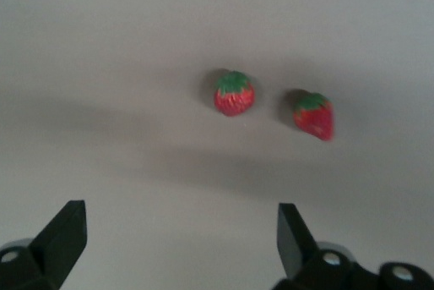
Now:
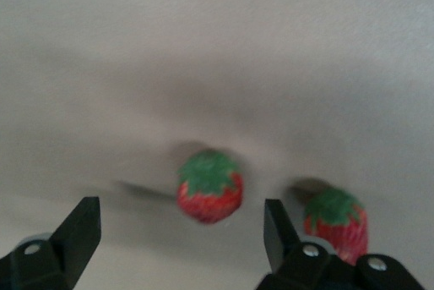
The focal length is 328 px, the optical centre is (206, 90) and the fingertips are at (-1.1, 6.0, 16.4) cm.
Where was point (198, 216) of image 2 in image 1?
[228, 109]
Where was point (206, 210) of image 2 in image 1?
[232, 103]
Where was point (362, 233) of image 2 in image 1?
[328, 114]
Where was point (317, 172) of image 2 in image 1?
[299, 83]
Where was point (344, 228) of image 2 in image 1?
[316, 111]
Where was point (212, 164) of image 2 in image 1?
[234, 76]
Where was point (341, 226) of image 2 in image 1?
[314, 110]
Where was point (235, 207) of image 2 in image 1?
[250, 104]
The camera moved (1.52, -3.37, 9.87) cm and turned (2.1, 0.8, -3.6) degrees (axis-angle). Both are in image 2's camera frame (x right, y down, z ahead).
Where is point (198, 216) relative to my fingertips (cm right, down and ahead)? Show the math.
Same point in image 1: (228, 109)
Lens distortion: small
Corrected for the turn = (228, 109) rotated by (-2.1, -0.8, 3.6) degrees = (222, 122)
Shift in y = 122 - 216 = -94 px
Pixels from centre = 122 - 90 = 32 px
Depth = (focal length * move down - pixels from centre * move ahead) / shift = (328 * (-3.37) - 32 * 9.87) / (-94) = (-1105.36 - 315.84) / (-94) = -1421.2 / (-94) = 15.1 cm
Right of the camera = (x - centre x) * depth / focal length = (198 - 206) * 15.1 / 328 = -0.4 cm
Down from the camera = (y - centre y) * depth / focal length = (216 - 90) * 15.1 / 328 = 5.8 cm
From the fingertips = (right, down, depth) - fingertips = (-0.4, 5.8, 15.1) - (-1.1, 6.0, 16.4) = (0.7, -0.2, -1.3) cm
Between the fingers? yes
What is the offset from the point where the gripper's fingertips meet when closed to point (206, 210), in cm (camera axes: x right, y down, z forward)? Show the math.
Same point in image 1: (232, 103)
Lens distortion: small
Corrected for the turn = (232, 103) rotated by (-2.1, -0.8, 3.6) degrees = (226, 117)
Shift in y = 117 - 210 = -93 px
Pixels from centre = 117 - 90 = 27 px
Depth = (focal length * move down - pixels from centre * move ahead) / shift = (328 * (-3.37) - 27 * 9.87) / (-93) = (-1105.36 - 266.49) / (-93) = -1371.85 / (-93) = 14.8 cm
Right of the camera = (x - centre x) * depth / focal length = (206 - 206) * 14.8 / 328 = 0.0 cm
Down from the camera = (y - centre y) * depth / focal length = (210 - 90) * 14.8 / 328 = 5.4 cm
From the fingertips = (right, down, depth) - fingertips = (0.0, 5.4, 14.8) - (-1.1, 6.0, 16.4) = (1.1, -0.6, -1.6) cm
Between the fingers? yes
